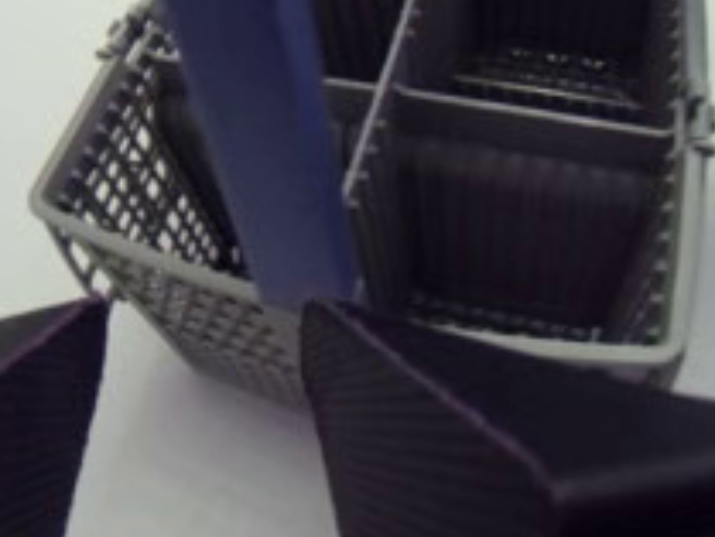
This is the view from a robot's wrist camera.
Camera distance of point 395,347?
8.3 centimeters
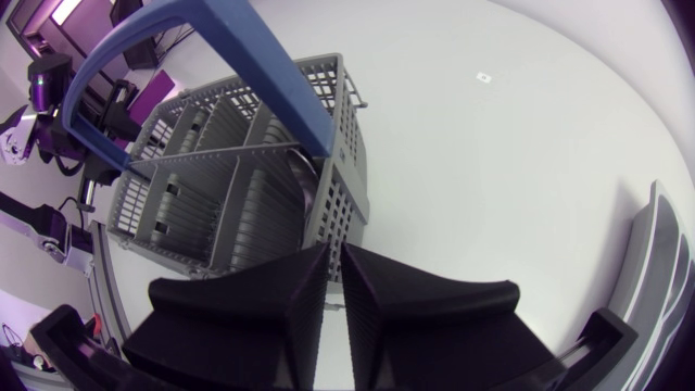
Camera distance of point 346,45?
34.3 centimeters
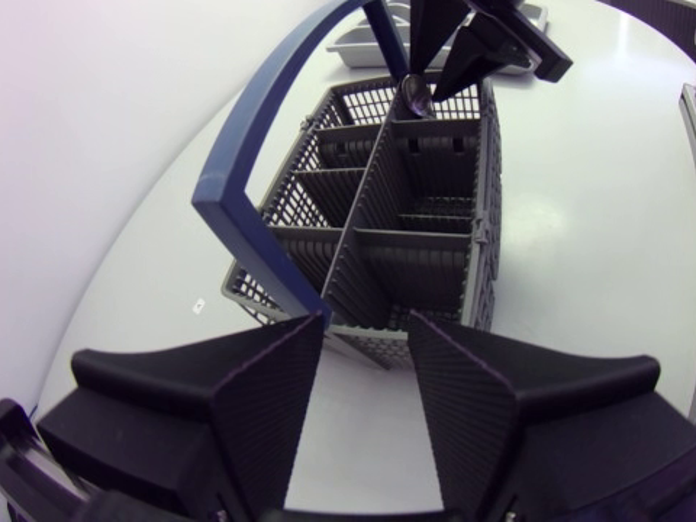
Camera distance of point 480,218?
15.7 centimeters
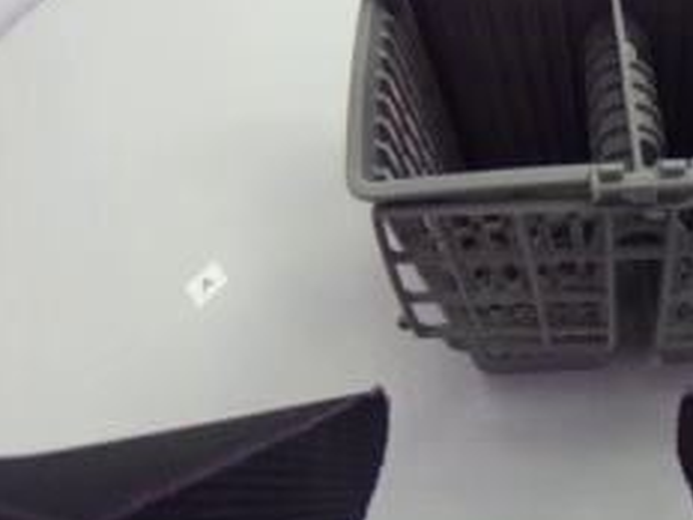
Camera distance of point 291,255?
28.6 centimeters
